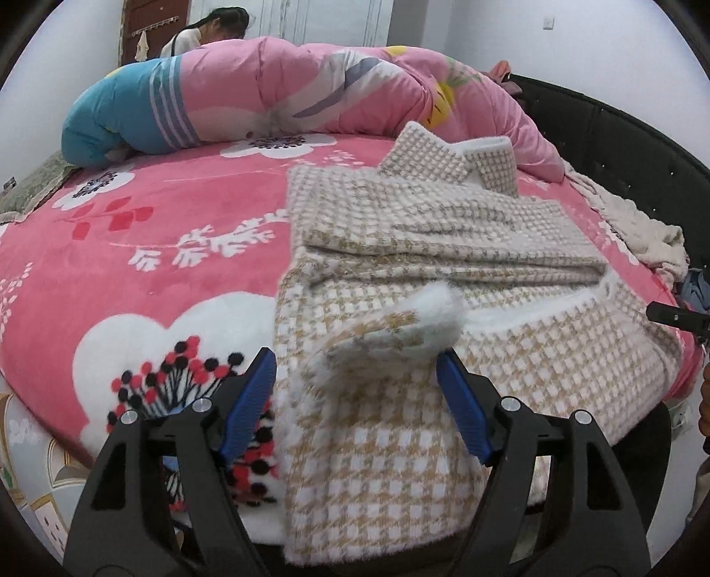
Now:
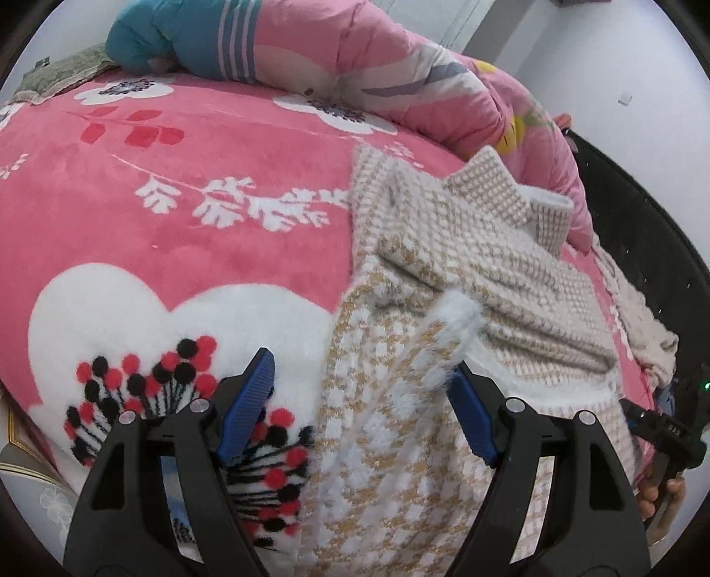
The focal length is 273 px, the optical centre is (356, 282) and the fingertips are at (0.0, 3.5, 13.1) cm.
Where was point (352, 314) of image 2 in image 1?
[287, 291]
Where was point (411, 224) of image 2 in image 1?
[326, 213]
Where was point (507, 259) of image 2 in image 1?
[438, 210]
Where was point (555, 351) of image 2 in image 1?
[514, 274]
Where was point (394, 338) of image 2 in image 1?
[329, 301]
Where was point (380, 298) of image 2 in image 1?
[311, 275]
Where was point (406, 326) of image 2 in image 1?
[340, 291]
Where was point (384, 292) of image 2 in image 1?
[312, 269]
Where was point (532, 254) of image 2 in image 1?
[468, 198]
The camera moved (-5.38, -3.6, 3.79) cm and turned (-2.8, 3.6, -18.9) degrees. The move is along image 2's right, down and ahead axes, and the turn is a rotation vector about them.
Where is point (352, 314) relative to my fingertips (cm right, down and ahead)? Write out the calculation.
In image 1: (287, 291)
Lens distortion: small
Without the rotation = (287, 291) rotated by (2.8, -3.6, 18.9) degrees = (272, 252)
Parallax in x = 272 − 352 = -80 px
Pixels from centre = 272 − 356 = -84 px
Depth = (focal length × move right − pixels from centre × move ahead) / parallax = (273 × (-5.38) − (-84) × 3.79) / (-80) = (-1468.74 − (-318.36)) / (-80) = -1150.38 / (-80) = 14.4 cm
Right of the camera = (x − centre x) × depth / focal length = (352 − 356) × 14.4 / 273 = -0.2 cm
Down from the camera = (y − centre y) × depth / focal length = (314 − 282) × 14.4 / 273 = 1.7 cm
From the fingertips = (right, down, depth) − fingertips = (-0.2, 1.7, 14.4) − (0.0, 3.5, 13.1) = (-0.2, -1.8, 1.3) cm
Between the fingers? no
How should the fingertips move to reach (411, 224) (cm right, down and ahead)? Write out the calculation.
In image 1: (326, 213)
Lens distortion: small
Without the rotation = (326, 213) rotated by (2.8, -3.6, 18.9) degrees = (335, 189)
Parallax in x = 335 − 411 = -76 px
Pixels from centre = 335 − 356 = -21 px
Depth = (focal length × move right − pixels from centre × move ahead) / parallax = (273 × (-5.38) − (-21) × 3.79) / (-76) = (-1468.74 − (-79.59)) / (-76) = -1389.15 / (-76) = 18.3 cm
Right of the camera = (x − centre x) × depth / focal length = (411 − 356) × 18.3 / 273 = 3.7 cm
Down from the camera = (y − centre y) × depth / focal length = (224 − 282) × 18.3 / 273 = -3.9 cm
From the fingertips = (right, down, depth) − fingertips = (3.7, -3.9, 18.3) − (0.0, 3.5, 13.1) = (3.7, -7.4, 5.2) cm
Between the fingers? no
